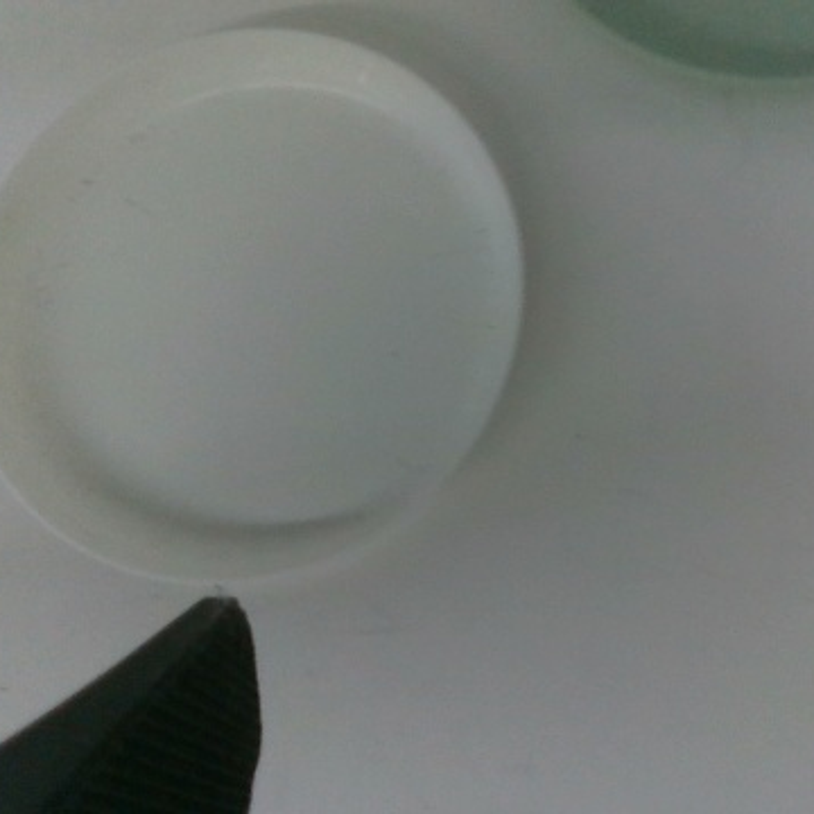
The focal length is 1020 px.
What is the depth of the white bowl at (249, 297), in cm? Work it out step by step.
Physical span ~ 19.5 cm
Edge pixels: (70, 542), (416, 75)
Span in the image = sqrt((416 - 70)**2 + (542 - 75)**2) = 581 px
Depth = focal length * physical span / span in the image = 1020 * 19.5 / 581 = 34.2 cm
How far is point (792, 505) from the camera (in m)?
0.310
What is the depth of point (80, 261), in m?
0.355
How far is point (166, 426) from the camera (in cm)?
33.5
